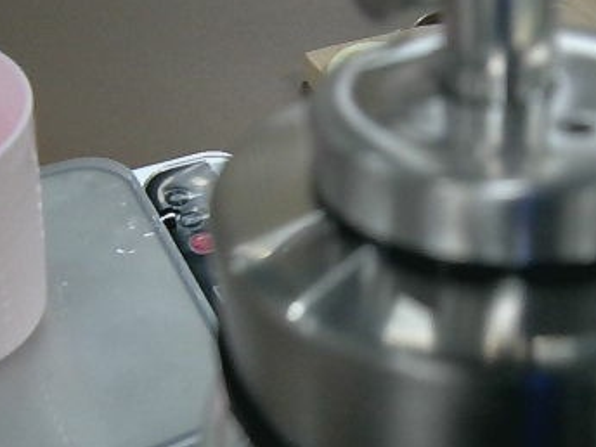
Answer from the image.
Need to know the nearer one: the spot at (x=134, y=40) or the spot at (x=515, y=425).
The spot at (x=515, y=425)
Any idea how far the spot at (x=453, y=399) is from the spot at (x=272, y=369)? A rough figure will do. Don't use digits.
Fifty-five millimetres
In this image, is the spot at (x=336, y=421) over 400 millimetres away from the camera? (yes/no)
No
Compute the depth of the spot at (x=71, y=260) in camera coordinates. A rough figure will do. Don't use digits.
Three hundred one millimetres
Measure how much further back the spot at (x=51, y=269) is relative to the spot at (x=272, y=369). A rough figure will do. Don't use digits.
Sixty-one millimetres
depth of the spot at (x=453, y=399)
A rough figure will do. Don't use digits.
Two hundred fourteen millimetres
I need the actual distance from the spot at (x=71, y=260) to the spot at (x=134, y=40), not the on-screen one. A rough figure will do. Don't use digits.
Two hundred four millimetres
